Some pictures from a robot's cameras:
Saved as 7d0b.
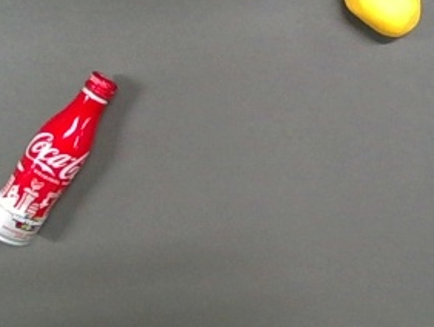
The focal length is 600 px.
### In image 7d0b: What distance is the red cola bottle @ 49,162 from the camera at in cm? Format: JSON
{"answer_cm": 58.4}

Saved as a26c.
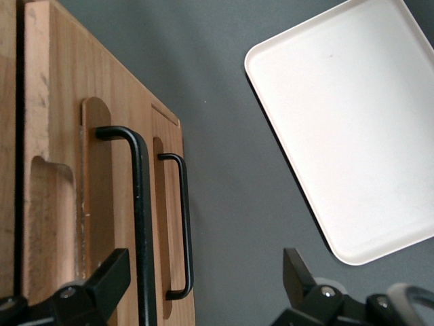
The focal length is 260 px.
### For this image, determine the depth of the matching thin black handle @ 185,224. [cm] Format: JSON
{"answer_cm": 30.3}

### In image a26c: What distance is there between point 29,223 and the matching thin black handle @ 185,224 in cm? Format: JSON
{"answer_cm": 18.0}

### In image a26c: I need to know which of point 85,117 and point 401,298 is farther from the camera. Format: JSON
{"answer": "point 401,298"}

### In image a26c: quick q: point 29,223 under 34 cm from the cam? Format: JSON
{"answer": true}

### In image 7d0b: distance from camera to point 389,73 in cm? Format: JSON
{"answer_cm": 59.7}

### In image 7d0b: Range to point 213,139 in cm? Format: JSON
{"answer_cm": 62.1}

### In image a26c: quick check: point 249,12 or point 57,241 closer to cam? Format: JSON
{"answer": "point 57,241"}

